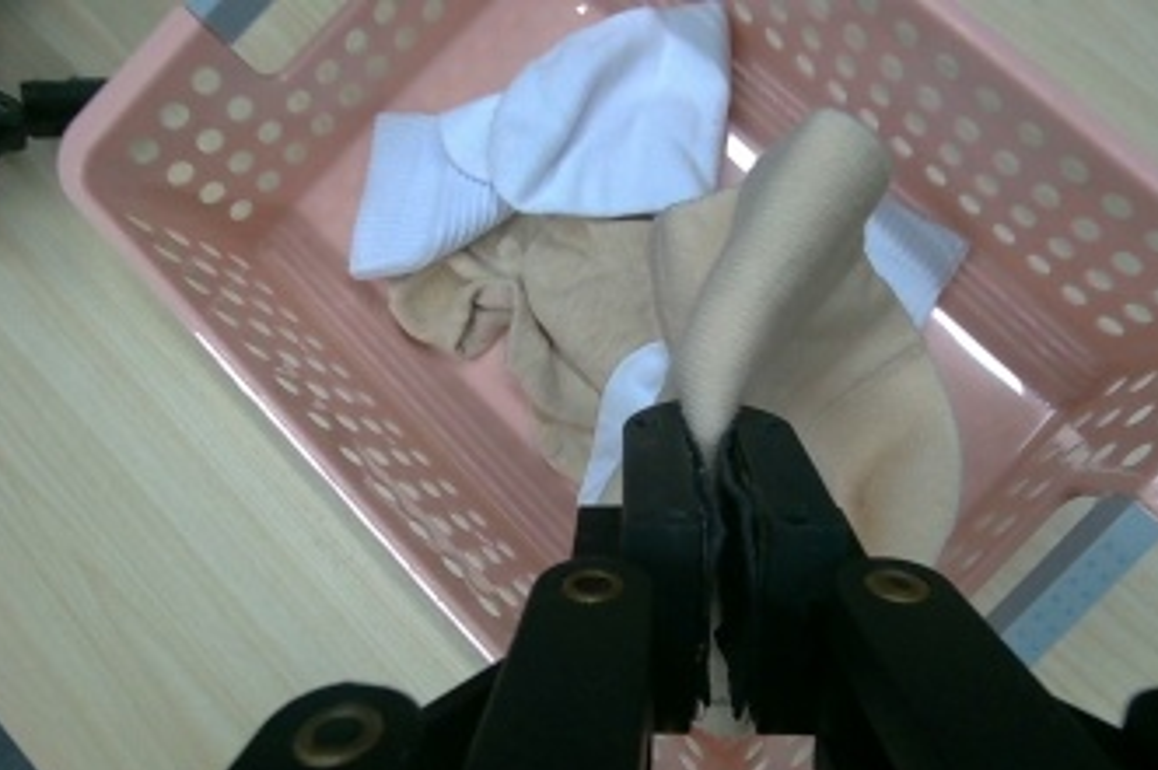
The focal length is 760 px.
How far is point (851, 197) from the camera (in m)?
0.109
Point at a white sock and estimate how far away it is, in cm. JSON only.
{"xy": [613, 113], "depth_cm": 27.3}
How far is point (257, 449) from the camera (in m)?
0.300
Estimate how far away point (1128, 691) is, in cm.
25.4
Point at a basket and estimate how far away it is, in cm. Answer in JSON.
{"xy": [1124, 334], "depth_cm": 24.0}
